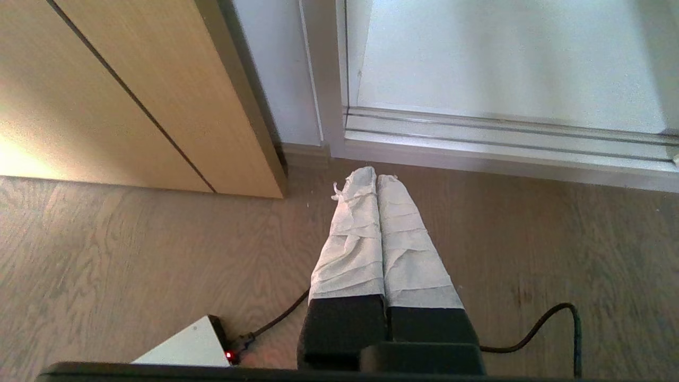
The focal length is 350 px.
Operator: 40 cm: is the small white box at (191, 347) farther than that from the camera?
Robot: Yep.
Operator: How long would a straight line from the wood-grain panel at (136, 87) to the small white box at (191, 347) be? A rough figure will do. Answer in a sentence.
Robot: The straight-line distance between the wood-grain panel at (136, 87) and the small white box at (191, 347) is 42 cm.
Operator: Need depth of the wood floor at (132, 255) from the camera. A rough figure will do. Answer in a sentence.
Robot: Relative to the camera, the wood floor at (132, 255) sits at a depth of 71 cm.
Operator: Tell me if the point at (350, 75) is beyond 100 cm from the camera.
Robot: Nope.
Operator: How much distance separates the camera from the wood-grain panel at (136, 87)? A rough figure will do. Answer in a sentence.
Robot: The z-distance from the camera to the wood-grain panel at (136, 87) is 43 cm.
